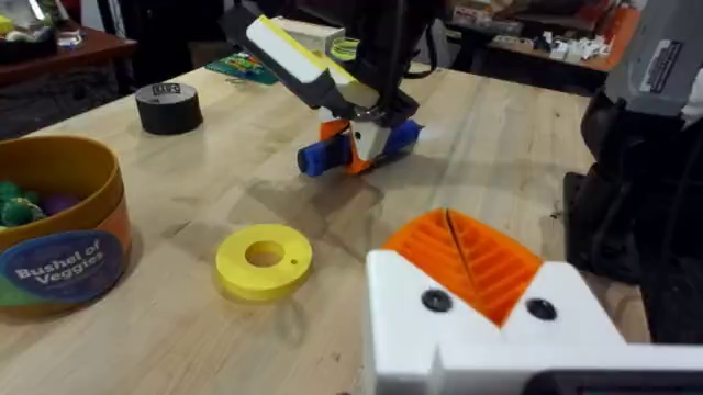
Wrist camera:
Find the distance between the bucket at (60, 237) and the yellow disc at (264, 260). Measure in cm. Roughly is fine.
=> 16 centimeters
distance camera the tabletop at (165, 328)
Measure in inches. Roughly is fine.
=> 13 inches
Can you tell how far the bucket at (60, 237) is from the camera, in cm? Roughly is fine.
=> 28 centimeters
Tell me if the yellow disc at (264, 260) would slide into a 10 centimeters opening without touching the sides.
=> yes
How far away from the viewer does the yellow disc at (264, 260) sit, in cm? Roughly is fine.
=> 38 centimeters
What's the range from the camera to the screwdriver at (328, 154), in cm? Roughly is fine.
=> 48 centimeters
